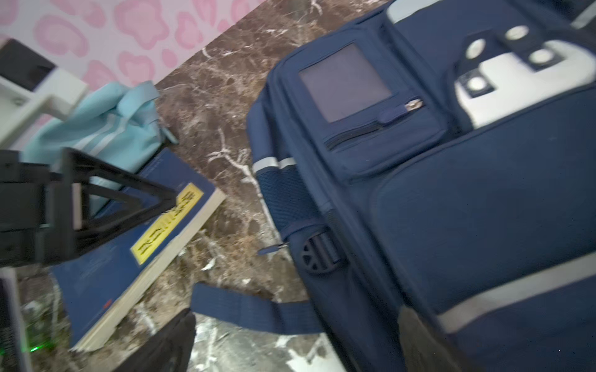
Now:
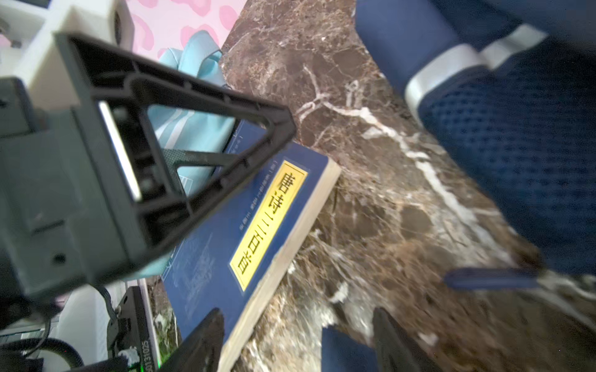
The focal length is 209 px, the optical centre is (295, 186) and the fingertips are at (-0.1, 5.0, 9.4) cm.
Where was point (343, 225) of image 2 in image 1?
[219, 227]
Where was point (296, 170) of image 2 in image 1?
[197, 190]
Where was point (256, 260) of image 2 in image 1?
[155, 245]
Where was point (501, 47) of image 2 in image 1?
[286, 161]
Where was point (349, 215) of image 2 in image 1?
[224, 222]
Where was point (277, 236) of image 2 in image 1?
[174, 231]
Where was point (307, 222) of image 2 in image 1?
[197, 224]
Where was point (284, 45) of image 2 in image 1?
[209, 108]
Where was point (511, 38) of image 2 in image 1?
[290, 159]
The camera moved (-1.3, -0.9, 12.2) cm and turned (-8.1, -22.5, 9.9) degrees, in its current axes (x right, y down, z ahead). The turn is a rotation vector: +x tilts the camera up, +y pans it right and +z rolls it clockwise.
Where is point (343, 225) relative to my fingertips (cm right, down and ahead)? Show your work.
In image 1: (219, 227)
Lens distortion: small
With the camera's turn undone = (219, 227) rotated by (8.1, 22.5, -9.9) degrees = (310, 200)
Disparity in x = 310 − 343 = -33 px
Pixels from centre = 310 − 295 = 15 px
Depth = (focal length × move right − pixels from centre × move ahead) ÷ disparity = (209 × (-1.3) − 15 × 12.2) ÷ (-33) = (-271.7 − 183) ÷ (-33) = -454.7 ÷ (-33) = 13.8 cm
Right of the camera ≈ 3.1 cm
Down from the camera ≈ 2.4 cm
From the fingertips = (right, down, depth) − fingertips = (3.1, 2.4, 13.8) − (-0.1, 5.0, 9.4) = (3.2, -2.6, 4.4) cm
Between the fingers? no
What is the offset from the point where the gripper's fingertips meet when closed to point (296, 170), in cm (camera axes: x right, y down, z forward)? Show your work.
In image 1: (197, 190)
Lens distortion: small, but non-square pixels can throw off triangulation
Estimated depth ≈ 15.0 cm
Right of the camera = (x − centre x) × depth ÷ focal length = (296 − 295) × 15.0 ÷ 209 = 0.1 cm
Down from the camera = (y − centre y) × depth ÷ focal length = (170 − 186) × 15.0 ÷ 209 = -1.1 cm
From the fingertips = (right, down, depth) − fingertips = (0.1, -1.1, 15.0) − (-0.1, 5.0, 9.4) = (0.2, -6.1, 5.6) cm
Between the fingers? no
